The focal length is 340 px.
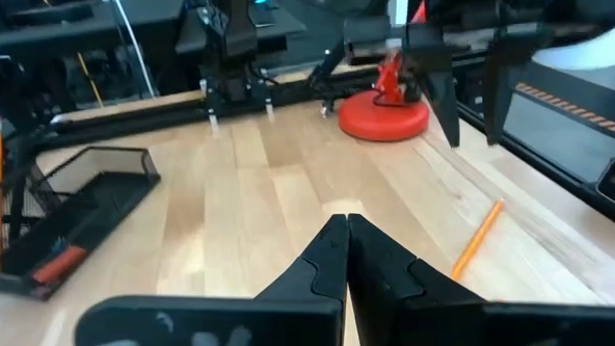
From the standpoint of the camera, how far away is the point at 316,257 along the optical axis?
74 millimetres

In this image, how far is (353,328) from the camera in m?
0.28

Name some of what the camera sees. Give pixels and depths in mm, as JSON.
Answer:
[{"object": "organizer", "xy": [69, 216], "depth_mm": 378}]

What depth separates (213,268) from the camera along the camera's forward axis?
0.34 meters

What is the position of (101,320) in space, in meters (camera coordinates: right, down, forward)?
(-0.022, 0.016, 0.036)

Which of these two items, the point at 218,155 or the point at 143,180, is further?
the point at 218,155

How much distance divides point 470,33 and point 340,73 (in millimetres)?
484

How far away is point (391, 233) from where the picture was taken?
0.36 m

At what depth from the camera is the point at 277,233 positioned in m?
0.38

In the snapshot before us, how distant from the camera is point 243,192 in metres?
0.44

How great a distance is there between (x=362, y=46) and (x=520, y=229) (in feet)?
0.84

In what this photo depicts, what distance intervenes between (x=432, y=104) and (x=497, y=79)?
0.04 m

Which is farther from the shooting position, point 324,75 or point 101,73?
point 101,73

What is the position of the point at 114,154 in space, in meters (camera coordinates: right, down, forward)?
(-0.275, -0.027, 0.474)

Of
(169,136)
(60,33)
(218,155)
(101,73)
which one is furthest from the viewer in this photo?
(101,73)

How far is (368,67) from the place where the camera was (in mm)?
737

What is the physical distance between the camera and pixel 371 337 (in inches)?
2.91

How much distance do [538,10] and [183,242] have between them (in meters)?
0.38
